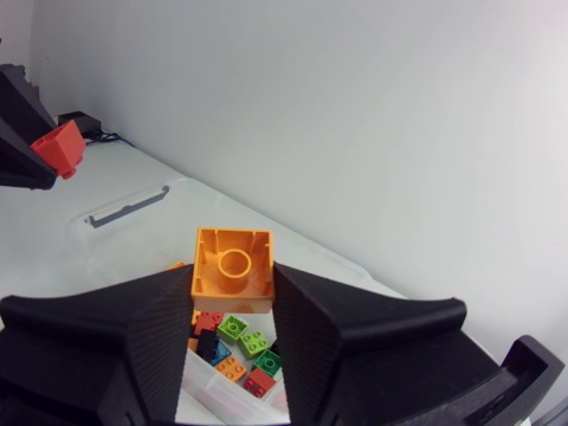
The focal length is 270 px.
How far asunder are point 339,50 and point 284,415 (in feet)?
1.72

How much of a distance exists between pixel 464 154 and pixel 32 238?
2.708 feet

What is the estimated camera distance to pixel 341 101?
46.9cm

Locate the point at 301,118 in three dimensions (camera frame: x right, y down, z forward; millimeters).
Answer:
(39, -188, 521)

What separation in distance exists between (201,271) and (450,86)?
1.570ft

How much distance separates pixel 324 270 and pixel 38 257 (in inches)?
18.84

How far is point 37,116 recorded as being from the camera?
3.84 inches

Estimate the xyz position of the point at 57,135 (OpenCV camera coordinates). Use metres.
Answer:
(-0.112, -0.039, 0.095)

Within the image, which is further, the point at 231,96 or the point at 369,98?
the point at 231,96

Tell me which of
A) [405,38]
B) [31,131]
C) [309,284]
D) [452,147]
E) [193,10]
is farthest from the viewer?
[193,10]

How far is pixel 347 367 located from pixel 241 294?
64mm

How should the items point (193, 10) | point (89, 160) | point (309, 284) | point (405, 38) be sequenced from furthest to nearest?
point (89, 160), point (193, 10), point (405, 38), point (309, 284)

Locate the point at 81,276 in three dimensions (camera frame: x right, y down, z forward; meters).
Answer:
(-0.327, 0.112, 0.343)

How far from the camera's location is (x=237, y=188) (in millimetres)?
668

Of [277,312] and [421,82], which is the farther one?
[421,82]

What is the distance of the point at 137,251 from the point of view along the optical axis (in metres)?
0.32

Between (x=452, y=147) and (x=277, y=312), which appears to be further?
(x=452, y=147)

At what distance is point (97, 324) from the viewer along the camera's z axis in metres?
0.03

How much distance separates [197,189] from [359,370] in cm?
33.4

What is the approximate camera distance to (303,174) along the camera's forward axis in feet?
1.86

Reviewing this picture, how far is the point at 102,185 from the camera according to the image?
0.57 metres

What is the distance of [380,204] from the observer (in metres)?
0.51

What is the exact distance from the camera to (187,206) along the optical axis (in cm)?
35.5
